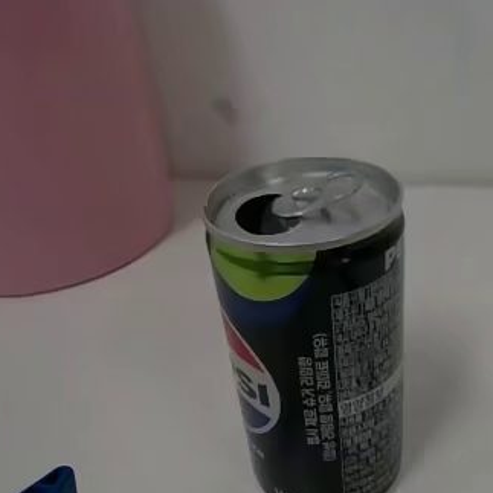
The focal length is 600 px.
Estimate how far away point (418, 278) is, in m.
0.302
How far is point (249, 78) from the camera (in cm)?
38.4
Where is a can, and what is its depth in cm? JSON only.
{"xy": [310, 281], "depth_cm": 14.0}
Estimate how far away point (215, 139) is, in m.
0.415
